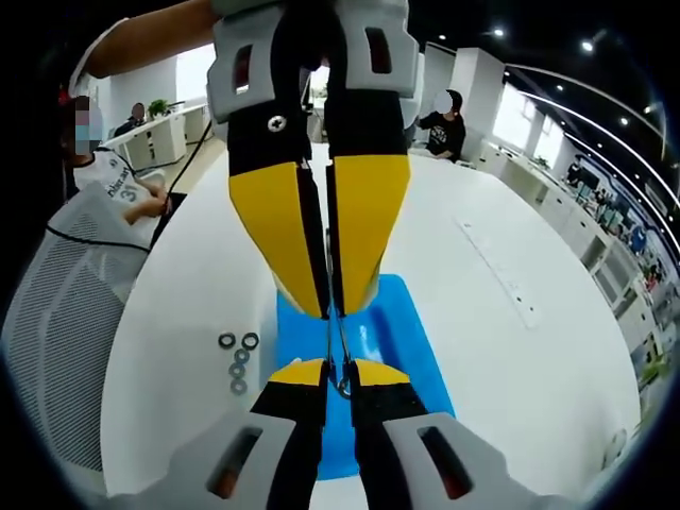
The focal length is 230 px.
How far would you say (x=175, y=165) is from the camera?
2.361m

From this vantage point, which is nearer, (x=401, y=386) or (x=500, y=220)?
(x=401, y=386)

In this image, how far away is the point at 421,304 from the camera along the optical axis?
0.875 ft

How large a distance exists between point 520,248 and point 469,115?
13.882 feet

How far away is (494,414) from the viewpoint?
15.9 cm

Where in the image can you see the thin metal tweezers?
(338, 345)

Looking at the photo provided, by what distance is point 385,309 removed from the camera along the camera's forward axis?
0.237m

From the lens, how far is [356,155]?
5.4cm

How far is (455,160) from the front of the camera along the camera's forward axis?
176.1 centimetres

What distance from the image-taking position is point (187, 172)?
2163mm

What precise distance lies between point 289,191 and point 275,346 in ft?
0.618

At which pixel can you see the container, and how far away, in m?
[398, 329], 0.209 m

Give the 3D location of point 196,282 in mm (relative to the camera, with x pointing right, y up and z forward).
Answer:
(-185, -29, 241)

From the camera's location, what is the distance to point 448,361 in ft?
0.690

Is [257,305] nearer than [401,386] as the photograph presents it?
No

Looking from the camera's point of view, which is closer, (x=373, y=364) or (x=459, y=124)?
(x=373, y=364)

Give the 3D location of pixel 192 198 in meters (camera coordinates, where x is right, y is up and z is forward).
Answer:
(-0.311, 0.128, 0.382)

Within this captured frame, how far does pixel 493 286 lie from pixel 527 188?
2.916 metres
